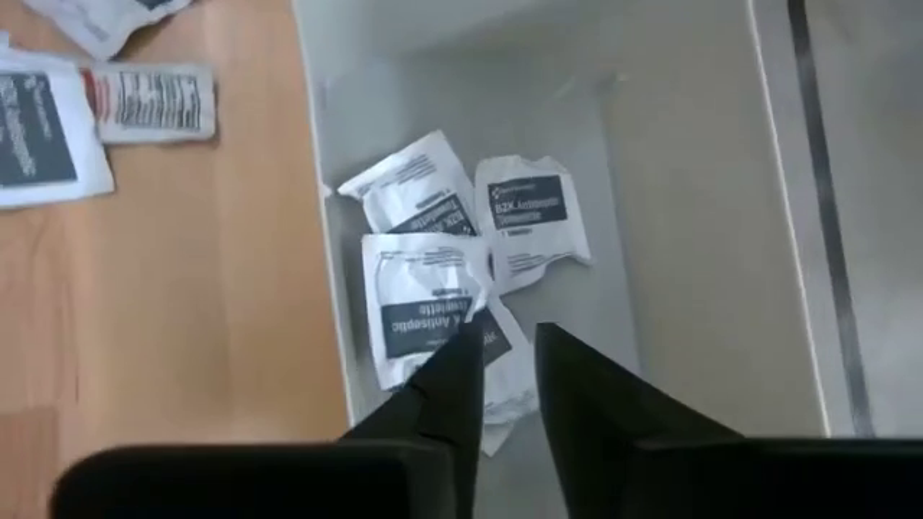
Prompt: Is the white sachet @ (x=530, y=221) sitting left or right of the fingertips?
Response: right

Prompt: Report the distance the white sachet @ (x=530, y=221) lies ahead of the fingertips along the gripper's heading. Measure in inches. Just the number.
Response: 3.9

